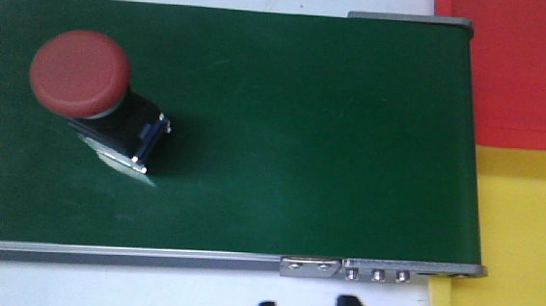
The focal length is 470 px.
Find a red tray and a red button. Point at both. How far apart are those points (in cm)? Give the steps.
Red tray: at (545, 39), depth ≈ 37.5 cm
Red button: at (80, 70), depth ≈ 18.3 cm
Gap in the image plane ≈ 28.5 cm
Depth gap = 37.5 - 18.3 = 19.2 cm
Total distance = √(gap in the image plane² + depth gap²) = √(28.5² + 19.2²) = 34.4 cm
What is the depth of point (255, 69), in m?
0.277
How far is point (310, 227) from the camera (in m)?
0.256
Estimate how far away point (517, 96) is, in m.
0.359
